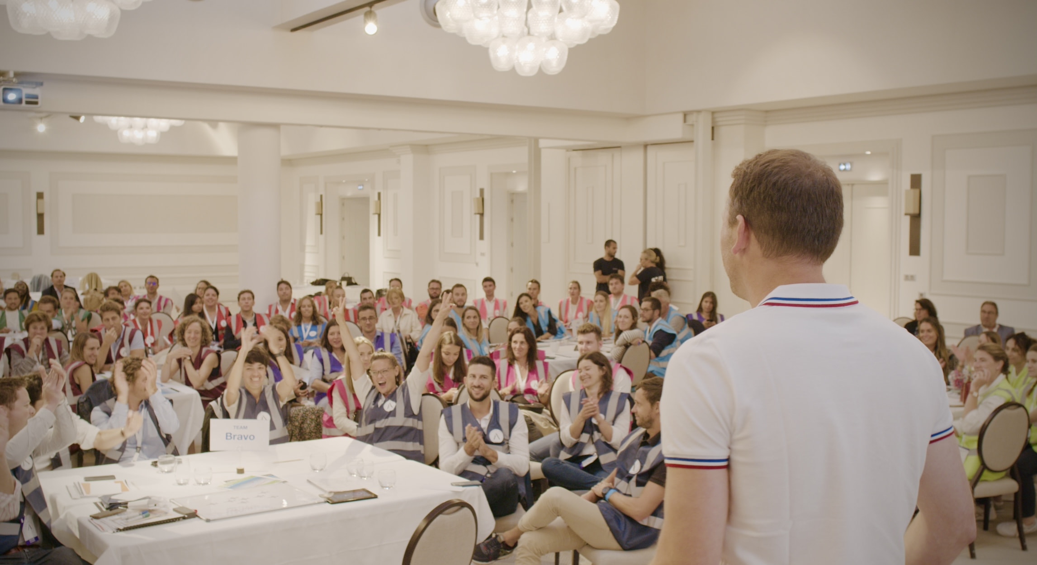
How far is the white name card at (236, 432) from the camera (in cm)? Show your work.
Endpoints: (209, 434), (269, 434)
Actual span ≈ 31.6 cm
Span in pixels = 269 - 209 = 60 px
Focal length ≈ 820 px
Distance from the camera = focal length · actual span / span in pixels = 820 · 31.6 / 60 = 431.9 cm
